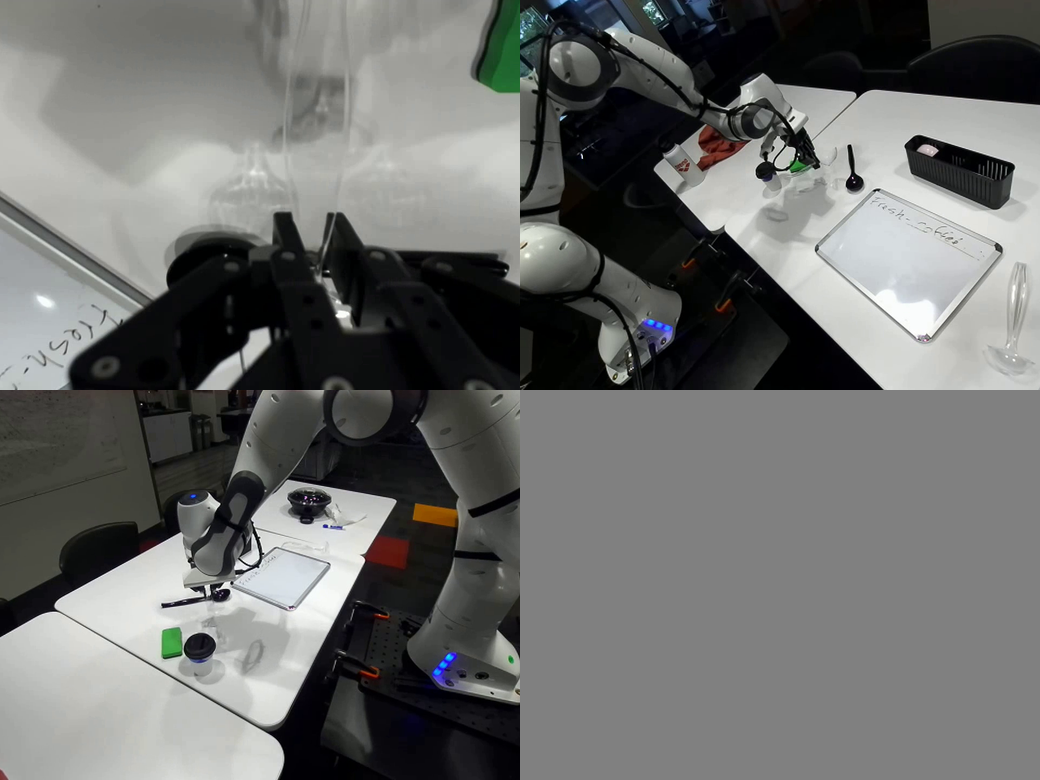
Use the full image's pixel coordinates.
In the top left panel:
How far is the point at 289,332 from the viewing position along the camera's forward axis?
0.089 metres

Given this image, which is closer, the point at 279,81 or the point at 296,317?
the point at 296,317

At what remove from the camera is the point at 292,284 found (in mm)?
106

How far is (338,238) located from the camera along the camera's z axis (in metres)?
0.145

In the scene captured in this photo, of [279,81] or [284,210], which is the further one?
[284,210]

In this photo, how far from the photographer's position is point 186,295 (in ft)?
0.346

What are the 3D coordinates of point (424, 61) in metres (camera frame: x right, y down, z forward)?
(0.086, -0.071, 0.216)

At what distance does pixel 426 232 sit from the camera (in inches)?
10.96

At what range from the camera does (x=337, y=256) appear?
14.4cm

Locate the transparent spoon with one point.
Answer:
(318, 136)

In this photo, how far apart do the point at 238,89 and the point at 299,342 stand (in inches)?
6.43

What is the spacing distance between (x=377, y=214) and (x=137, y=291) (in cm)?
18.5

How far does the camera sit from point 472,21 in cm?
20.7

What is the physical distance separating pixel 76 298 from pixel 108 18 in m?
0.206

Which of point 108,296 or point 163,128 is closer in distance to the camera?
point 163,128

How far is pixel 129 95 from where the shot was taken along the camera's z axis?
0.217 metres

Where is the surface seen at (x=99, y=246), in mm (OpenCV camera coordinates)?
(-113, 36, 273)

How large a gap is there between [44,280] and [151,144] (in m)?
0.143
